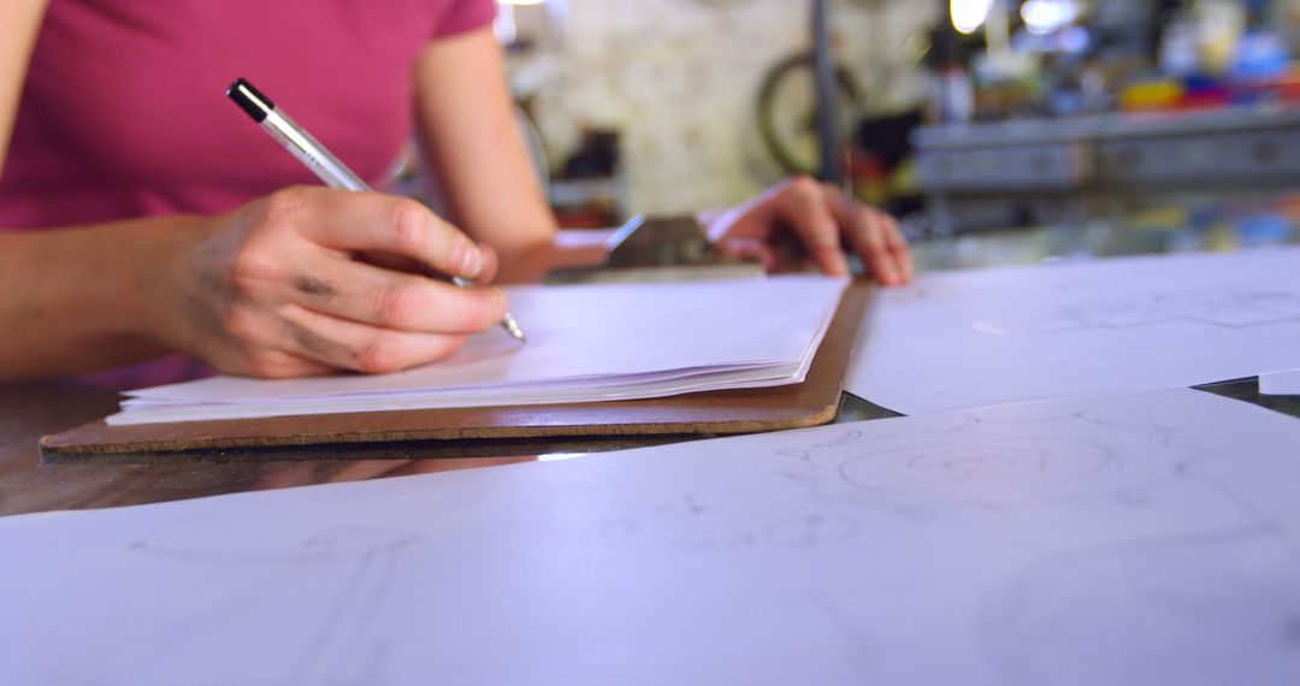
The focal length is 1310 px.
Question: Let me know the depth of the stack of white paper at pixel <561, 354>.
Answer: 45.8 centimeters

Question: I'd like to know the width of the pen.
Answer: 0.8 centimeters

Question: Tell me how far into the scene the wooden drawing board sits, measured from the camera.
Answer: 39.4 centimeters

